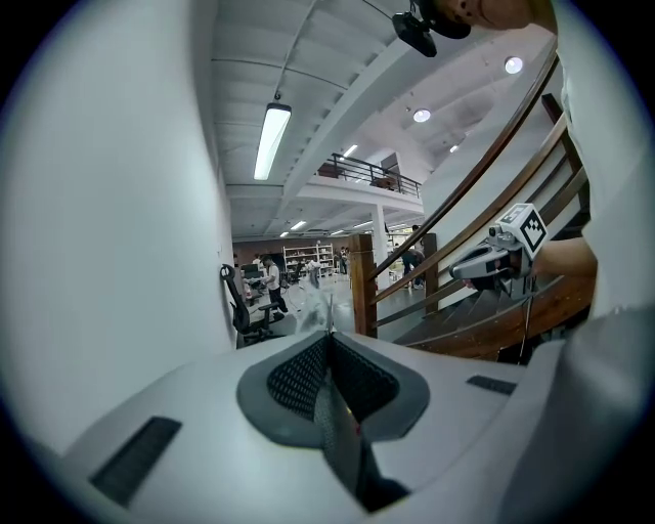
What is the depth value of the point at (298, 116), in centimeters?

Looking through the camera, the point at (298, 116) is about 120.8 centimeters away.

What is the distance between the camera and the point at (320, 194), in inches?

The point at (320, 194) is at a depth of 121.8 inches.

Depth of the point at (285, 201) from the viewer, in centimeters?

From the lens, the point at (285, 201) is about 302.4 centimeters away.

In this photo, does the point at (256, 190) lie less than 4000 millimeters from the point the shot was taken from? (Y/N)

Y

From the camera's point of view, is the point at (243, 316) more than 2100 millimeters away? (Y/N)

N

